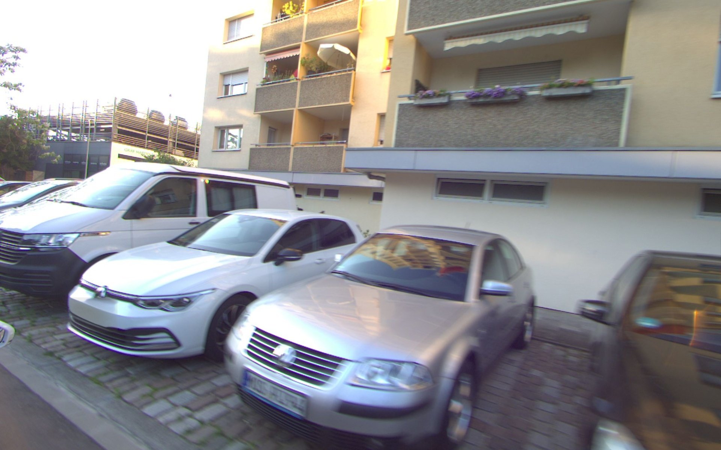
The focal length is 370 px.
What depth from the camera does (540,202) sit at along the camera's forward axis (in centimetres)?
753

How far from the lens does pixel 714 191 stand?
6.29 meters

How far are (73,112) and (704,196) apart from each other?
49.6 meters

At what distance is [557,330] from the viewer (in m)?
5.81

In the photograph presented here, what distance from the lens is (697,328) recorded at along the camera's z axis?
2.99m

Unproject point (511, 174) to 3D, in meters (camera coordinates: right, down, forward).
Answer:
(2.88, -1.12, 7.15)

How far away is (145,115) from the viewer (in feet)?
121

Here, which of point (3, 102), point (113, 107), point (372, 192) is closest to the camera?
point (372, 192)

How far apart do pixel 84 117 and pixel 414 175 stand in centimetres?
4175

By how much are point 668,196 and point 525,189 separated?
2.33m

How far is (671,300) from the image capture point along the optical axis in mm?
3215

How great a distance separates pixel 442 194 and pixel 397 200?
1.13m

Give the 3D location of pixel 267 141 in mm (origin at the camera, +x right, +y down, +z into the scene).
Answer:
(-4678, -4464, 18329)

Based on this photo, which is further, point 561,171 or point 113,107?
point 113,107

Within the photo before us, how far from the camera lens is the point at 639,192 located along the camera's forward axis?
6696 millimetres

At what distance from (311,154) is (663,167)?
12004mm

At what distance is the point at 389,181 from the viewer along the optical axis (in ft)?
30.4

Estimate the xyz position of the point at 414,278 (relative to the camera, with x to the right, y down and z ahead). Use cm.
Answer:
(63, 49, 442)

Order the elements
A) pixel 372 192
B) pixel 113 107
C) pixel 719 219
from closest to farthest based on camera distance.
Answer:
pixel 719 219
pixel 372 192
pixel 113 107

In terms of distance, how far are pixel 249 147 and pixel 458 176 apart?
508 inches

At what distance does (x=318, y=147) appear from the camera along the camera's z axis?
49.9 feet

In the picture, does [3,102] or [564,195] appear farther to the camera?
[3,102]

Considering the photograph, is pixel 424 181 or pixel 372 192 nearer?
pixel 424 181
